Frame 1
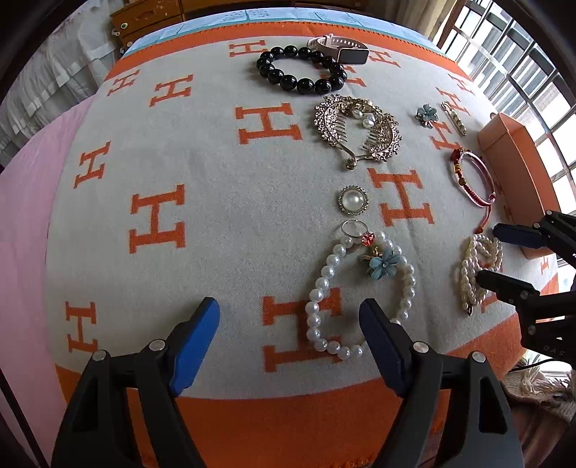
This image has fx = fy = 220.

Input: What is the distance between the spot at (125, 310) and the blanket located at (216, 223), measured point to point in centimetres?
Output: ~8.7 cm
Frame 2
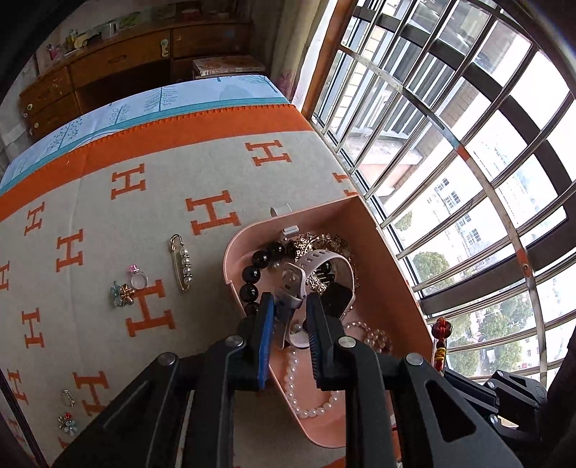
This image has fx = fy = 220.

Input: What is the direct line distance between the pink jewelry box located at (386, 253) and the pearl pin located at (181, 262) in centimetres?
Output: ~17.5 cm
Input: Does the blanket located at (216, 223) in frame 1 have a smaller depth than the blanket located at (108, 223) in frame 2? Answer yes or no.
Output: yes
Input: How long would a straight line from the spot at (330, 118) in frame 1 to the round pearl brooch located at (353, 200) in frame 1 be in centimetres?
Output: ~7.3 cm
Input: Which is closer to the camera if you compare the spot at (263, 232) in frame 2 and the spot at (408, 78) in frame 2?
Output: the spot at (263, 232) in frame 2
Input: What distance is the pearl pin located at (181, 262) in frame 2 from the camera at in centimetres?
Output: ~17.5 cm
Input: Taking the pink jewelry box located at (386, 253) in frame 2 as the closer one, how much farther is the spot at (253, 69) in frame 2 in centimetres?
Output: ~42.9 cm
